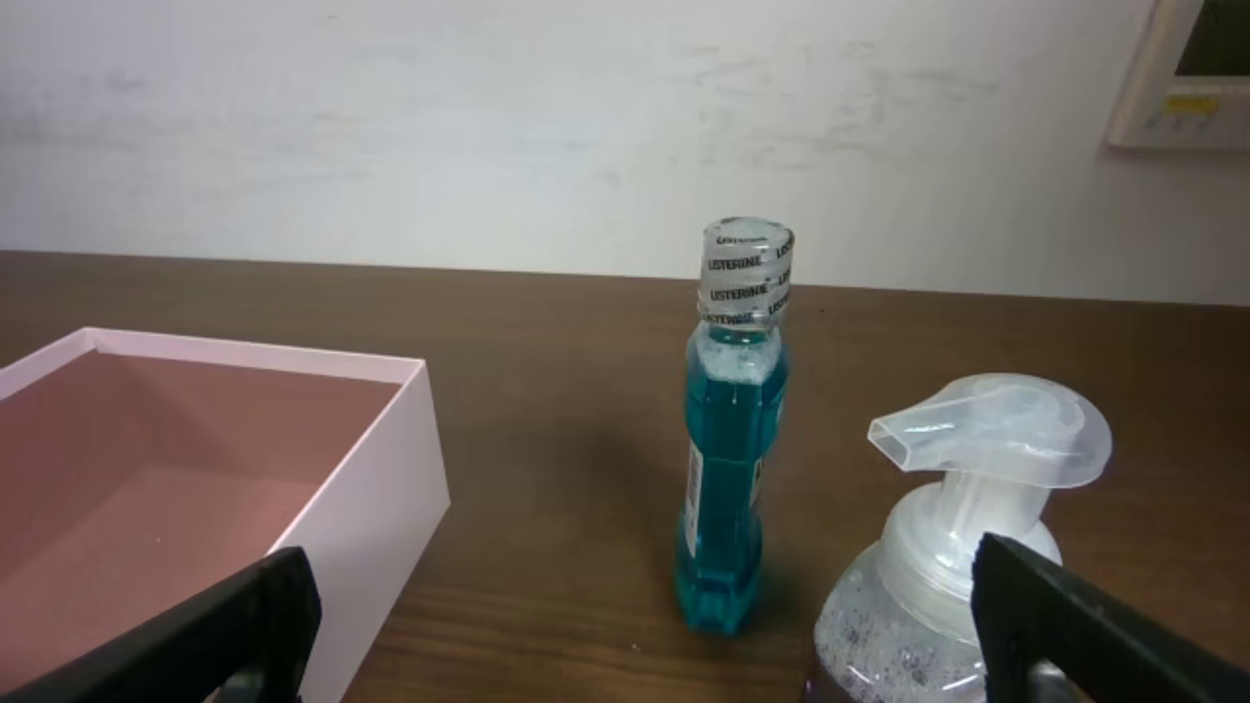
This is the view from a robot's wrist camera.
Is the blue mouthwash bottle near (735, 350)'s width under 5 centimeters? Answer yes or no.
Yes.

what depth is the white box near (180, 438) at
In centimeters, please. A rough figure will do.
36 centimeters.

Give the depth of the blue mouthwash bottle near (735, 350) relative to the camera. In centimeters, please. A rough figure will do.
22 centimeters.

